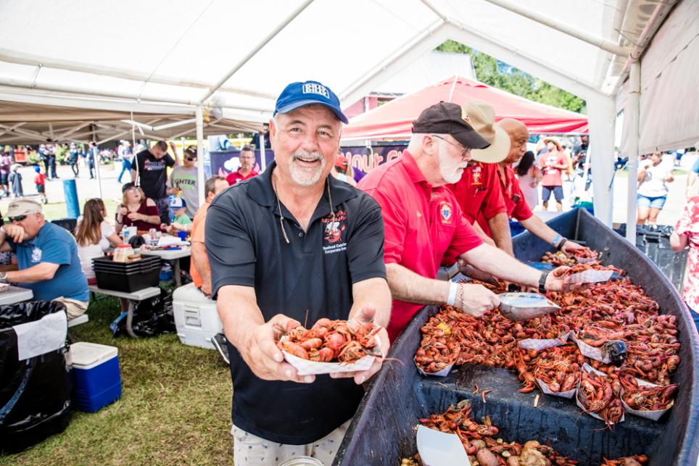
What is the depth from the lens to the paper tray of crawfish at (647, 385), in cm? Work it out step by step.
Opposite edges: (622, 401), (668, 409)
Actual size across the view ≈ 23.0 cm
Apparent size = √((668 - 622)² + (409 - 401)²) = 47 px
Focal length ≈ 420 px
Depth = focal length × actual size / apparent size = 420 × 23.0 / 47 = 205.5 cm
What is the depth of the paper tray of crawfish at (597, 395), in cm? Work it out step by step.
Opposite edges: (577, 383), (625, 412)
Actual size across the view ≈ 27.5 cm
Apparent size = √((625 - 577)² + (412 - 383)²) = 56 px
Depth = focal length × actual size / apparent size = 420 × 27.5 / 56 = 206.2 cm
